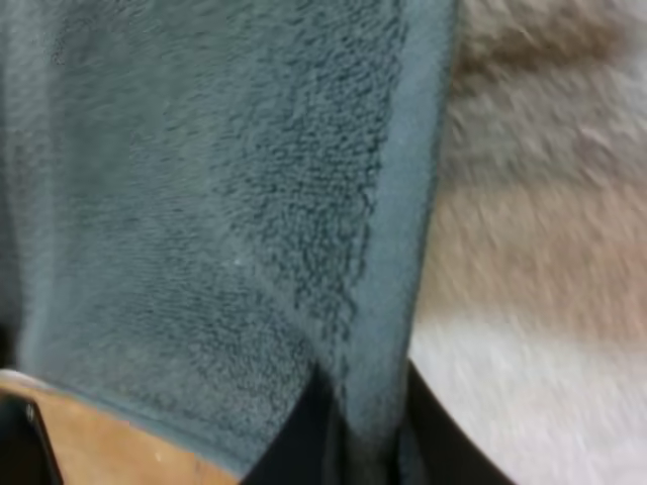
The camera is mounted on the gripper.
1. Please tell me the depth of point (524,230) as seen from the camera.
Maybe 17.6 centimeters.
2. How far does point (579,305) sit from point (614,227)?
Around 2.5 centimeters.
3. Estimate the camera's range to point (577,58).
Looks like 15.3 centimeters.
